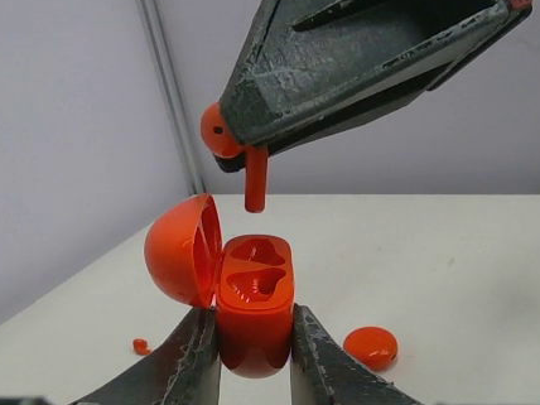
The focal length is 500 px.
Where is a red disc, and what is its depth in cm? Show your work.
Position in the image: (371, 345)
Edge pixels: (352, 331), (394, 359)
Size in pixels = sqrt((394 - 352)**2 + (359 - 331)**2) = 50 px
True size ~ 4.7 cm
Distance from the camera = focal length * true size / size in pixels = 500 * 4.7 / 50 = 47.0 cm
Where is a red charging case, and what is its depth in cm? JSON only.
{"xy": [247, 273], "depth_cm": 13.4}
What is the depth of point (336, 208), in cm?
77.9
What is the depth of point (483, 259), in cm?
56.2
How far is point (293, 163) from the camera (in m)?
0.896
